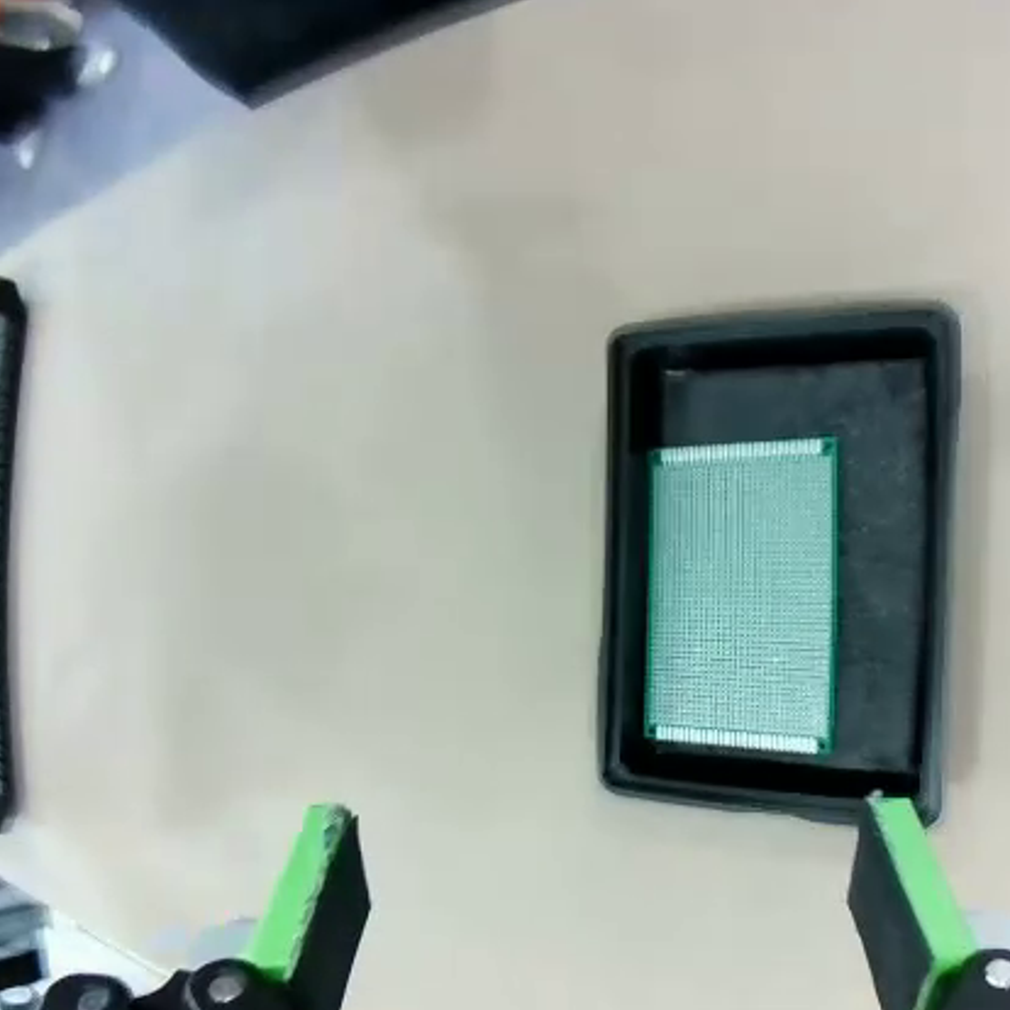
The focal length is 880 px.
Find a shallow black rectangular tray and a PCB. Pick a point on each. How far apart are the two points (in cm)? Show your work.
Shallow black rectangular tray: at (637, 562), depth: about 35.5 cm
PCB: at (742, 596), depth: about 34.4 cm
Difference in the image plane: about 4.3 cm
Depth difference = 35.5 - 34.4 = 1.1 cm
Straight-line distance = sqrt(difference in the image plane^2 + depth difference^2) = sqrt(4.3^2 + 1.1^2) = 4.4 cm
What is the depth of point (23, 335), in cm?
64.1
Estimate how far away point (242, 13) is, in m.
0.463
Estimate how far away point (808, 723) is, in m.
0.330
